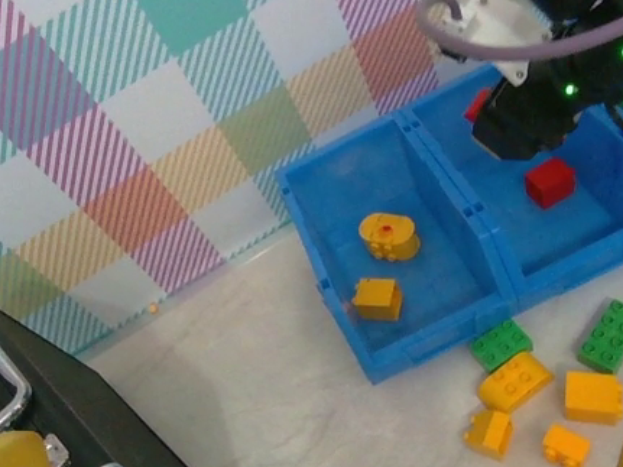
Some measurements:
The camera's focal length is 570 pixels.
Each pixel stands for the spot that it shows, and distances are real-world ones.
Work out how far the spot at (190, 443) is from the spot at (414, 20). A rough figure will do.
21 in
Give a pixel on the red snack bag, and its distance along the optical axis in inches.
I don't see the red snack bag anywhere in the frame.
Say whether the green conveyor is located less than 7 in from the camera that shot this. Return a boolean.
This photo doesn't show any green conveyor.
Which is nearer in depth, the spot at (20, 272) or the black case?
The black case
